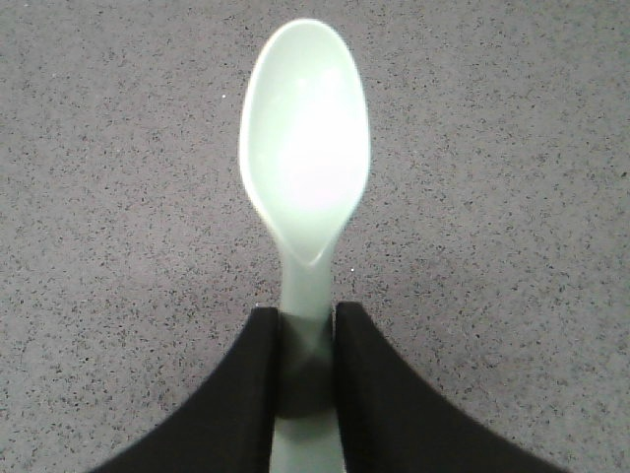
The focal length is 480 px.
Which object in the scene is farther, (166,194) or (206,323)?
(166,194)

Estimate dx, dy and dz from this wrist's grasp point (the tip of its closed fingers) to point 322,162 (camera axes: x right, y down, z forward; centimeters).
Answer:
(0.5, -4.6, 2.5)

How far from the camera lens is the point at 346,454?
0.332ft

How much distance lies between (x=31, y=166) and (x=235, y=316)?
220mm

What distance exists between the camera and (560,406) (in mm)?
332

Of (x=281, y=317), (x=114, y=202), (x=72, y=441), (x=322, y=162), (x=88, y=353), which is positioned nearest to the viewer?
(x=281, y=317)

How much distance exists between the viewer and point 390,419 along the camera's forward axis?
7.2 cm

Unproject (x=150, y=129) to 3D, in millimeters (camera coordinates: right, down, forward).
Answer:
(-134, -75, 425)

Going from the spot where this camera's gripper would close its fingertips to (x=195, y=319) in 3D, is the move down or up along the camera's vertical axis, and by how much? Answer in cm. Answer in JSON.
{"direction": "down", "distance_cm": 4.7}

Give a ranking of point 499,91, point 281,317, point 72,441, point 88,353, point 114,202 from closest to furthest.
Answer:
point 281,317 → point 72,441 → point 88,353 → point 114,202 → point 499,91

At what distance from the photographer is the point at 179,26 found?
0.470m

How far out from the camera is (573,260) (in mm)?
371

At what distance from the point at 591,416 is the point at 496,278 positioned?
107 millimetres

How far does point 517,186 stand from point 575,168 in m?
0.052

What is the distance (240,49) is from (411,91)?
0.536ft

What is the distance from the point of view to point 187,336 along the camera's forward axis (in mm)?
355

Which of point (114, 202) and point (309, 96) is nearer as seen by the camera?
point (309, 96)

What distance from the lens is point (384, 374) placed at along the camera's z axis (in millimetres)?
85

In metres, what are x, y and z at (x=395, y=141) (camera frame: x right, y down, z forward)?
(0.078, -0.064, 0.416)

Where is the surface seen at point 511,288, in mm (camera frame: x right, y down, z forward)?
(154, 54, 364)

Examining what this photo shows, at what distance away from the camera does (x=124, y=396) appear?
340mm

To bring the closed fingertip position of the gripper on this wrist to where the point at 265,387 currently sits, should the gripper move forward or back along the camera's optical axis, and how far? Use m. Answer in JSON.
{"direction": "back", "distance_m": 0.036}

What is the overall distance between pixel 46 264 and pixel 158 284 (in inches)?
3.56

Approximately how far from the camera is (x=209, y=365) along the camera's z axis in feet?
1.139

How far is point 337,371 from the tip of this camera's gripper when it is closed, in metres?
0.014

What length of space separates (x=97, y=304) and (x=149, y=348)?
54mm

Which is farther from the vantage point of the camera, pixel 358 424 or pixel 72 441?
pixel 72 441
